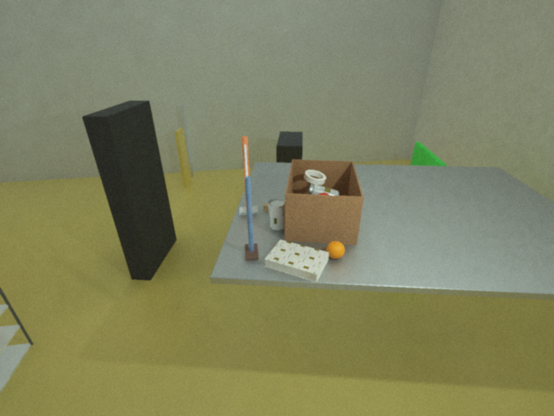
I'm trying to figure out how much farther back the can located at <277, 215> is than the book located at <297, 260>. Any idea in m? -> By about 0.20 meters.
The surface at <300, 161>: how much farther than the surface at <532, 295> in m? -> Close to 0.51 meters.
Which is farther from the spot the photo was taken from, the surface at <435, 310> or the surface at <368, 218>? -> The surface at <435, 310> lies farther out.
Range to the surface at <155, 245> in m? -> Roughly 2.44 meters from the viewpoint.
Am I right that the surface at <280, 191> is closer to the camera than the surface at <392, 273>, or not? (Y/N) -> N
